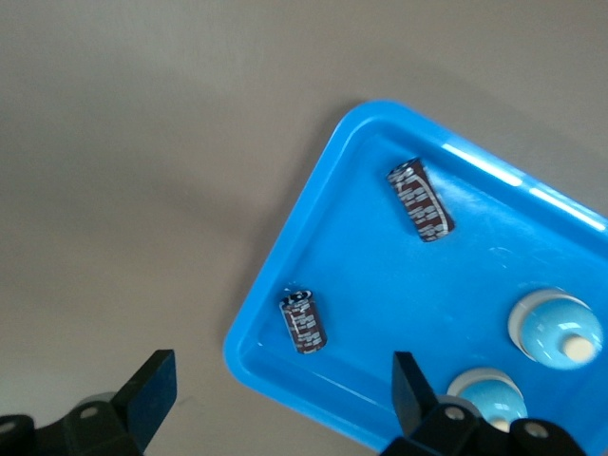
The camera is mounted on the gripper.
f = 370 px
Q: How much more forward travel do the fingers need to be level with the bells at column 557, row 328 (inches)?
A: roughly 4.6 inches
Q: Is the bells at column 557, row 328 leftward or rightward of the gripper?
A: right
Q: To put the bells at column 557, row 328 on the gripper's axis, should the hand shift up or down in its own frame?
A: down
